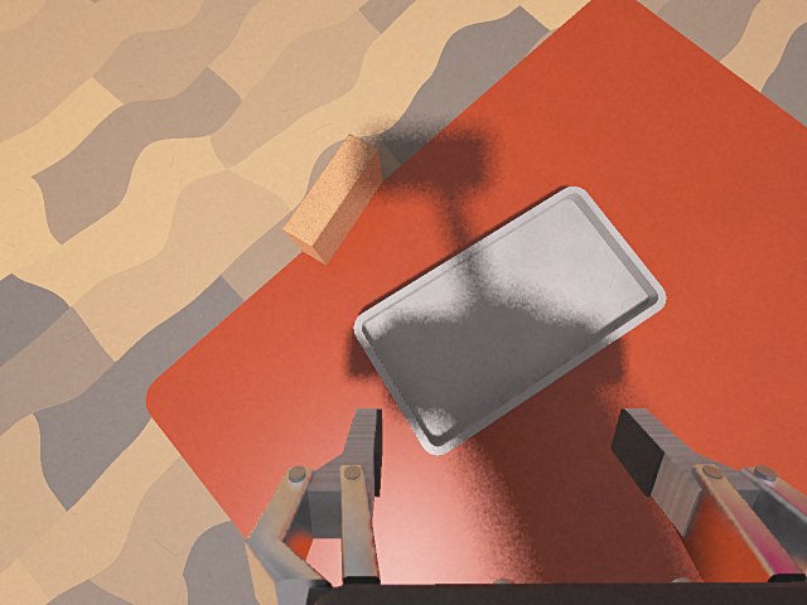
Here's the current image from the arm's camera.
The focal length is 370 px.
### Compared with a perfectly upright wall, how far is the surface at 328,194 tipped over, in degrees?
90°

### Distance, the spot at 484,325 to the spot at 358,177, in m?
0.102 m

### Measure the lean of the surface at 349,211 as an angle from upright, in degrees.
0°

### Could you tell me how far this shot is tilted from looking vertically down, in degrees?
11°

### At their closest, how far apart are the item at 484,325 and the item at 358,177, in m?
0.037 m

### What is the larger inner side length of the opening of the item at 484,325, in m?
0.141 m

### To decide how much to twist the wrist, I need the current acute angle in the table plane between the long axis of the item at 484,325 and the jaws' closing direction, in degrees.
32°

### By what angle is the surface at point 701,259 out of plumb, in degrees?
90°

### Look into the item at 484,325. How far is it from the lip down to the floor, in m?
0.008 m

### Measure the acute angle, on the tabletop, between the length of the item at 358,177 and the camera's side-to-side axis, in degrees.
59°

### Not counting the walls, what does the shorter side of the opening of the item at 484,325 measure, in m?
0.073 m

